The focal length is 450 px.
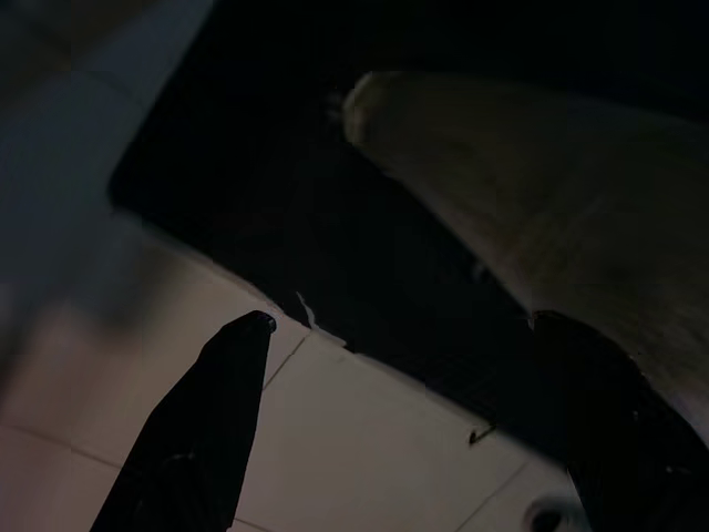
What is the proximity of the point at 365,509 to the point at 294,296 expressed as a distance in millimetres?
450

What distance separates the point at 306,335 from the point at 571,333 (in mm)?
629

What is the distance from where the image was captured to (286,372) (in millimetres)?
727

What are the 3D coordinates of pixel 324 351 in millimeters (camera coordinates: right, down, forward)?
(-60, 144, 721)

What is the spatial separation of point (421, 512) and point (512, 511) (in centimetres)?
20.9

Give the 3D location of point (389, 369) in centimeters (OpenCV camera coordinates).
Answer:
(4.7, 18.0, 75.4)

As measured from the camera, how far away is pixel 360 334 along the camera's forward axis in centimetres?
72.4

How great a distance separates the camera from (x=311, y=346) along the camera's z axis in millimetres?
714

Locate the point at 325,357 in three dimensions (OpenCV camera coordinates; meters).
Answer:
(-0.059, 0.154, 0.726)

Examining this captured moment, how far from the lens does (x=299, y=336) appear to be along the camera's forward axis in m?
0.703

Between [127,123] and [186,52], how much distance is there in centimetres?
11.7

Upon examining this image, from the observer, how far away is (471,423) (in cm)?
83.0

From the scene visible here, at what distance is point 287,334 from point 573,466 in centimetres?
63.9

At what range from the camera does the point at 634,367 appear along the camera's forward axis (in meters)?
0.085

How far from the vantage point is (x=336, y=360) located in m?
0.731

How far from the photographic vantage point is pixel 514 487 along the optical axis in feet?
2.988

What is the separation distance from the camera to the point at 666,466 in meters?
0.067
